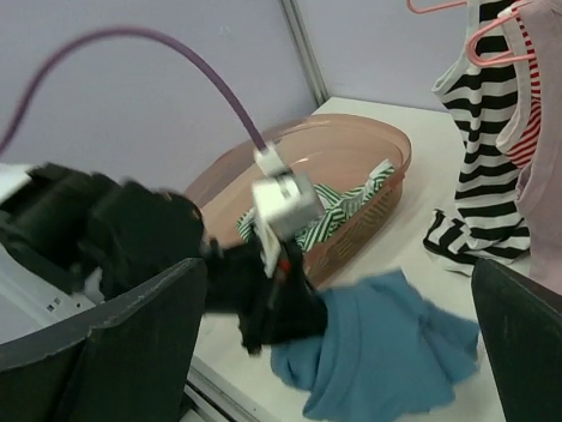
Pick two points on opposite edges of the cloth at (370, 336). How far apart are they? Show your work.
Real size ≈ 12.5 cm
Endpoints: (353, 286), (398, 416)
Size in pixels = √((398 - 353)² + (416 - 286)²) = 138 px
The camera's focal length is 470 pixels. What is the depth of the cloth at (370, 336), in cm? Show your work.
Depth = focal length × real size / size in pixels = 470 × 12.5 / 138 = 42.6 cm
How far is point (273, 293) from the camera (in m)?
0.375
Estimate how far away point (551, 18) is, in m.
0.386
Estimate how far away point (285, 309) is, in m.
0.394
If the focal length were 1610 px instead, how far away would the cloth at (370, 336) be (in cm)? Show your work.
Depth = focal length × real size / size in pixels = 1610 × 12.5 / 138 = 145.8 cm
